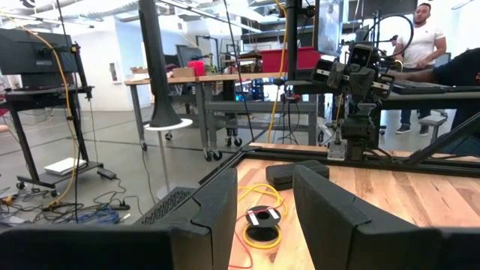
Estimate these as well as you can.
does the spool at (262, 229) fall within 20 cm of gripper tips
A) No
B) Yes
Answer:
A)
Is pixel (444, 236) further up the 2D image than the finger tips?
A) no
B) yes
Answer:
A)
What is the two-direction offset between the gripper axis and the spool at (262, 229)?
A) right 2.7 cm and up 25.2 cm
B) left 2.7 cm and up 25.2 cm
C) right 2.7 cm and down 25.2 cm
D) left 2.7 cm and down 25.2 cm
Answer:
C)
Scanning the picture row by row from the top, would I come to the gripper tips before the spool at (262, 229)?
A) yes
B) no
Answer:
A)
